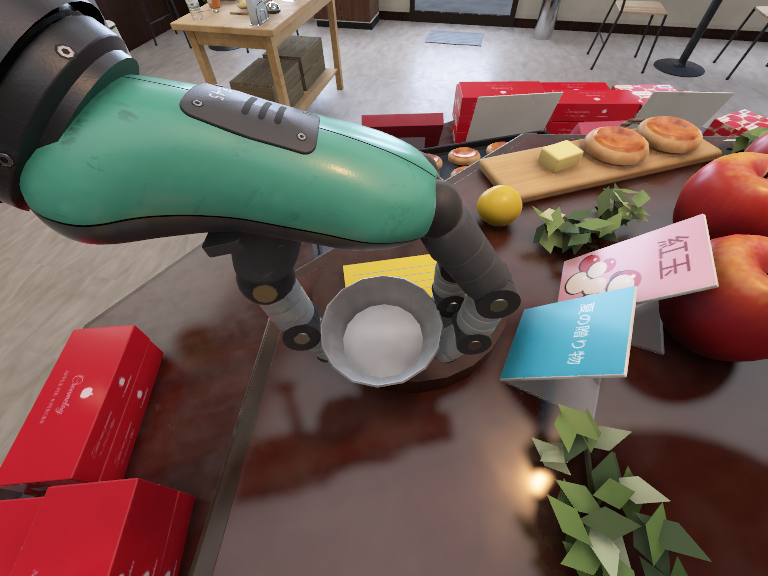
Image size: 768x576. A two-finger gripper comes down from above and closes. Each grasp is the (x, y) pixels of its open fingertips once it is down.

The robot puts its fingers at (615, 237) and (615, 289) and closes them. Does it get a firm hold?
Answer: No

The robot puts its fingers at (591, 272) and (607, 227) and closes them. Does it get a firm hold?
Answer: No

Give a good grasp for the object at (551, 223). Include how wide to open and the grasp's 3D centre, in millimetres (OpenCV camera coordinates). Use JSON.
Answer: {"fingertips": [[526, 242], [604, 236]], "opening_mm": 81, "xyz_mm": [186, -50, 361]}

